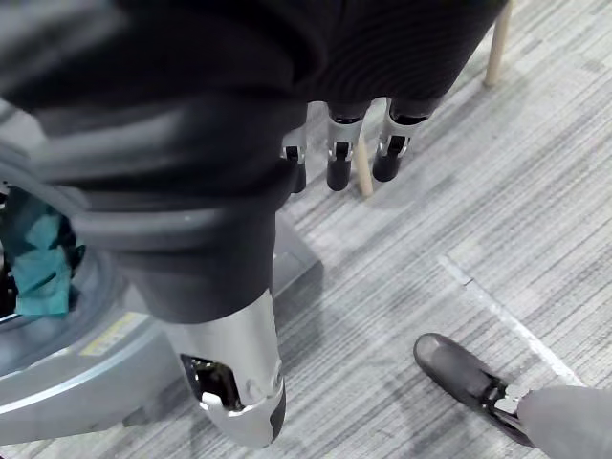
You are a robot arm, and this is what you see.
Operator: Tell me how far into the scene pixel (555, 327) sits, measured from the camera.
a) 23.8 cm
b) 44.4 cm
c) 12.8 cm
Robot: b)
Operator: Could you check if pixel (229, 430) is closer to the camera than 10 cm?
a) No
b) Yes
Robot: b)
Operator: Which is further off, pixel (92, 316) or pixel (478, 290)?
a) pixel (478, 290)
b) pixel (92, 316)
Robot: a)
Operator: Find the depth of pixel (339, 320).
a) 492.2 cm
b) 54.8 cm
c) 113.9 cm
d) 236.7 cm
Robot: b)
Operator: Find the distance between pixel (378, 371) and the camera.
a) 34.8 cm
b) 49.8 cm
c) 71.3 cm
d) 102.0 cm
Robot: b)
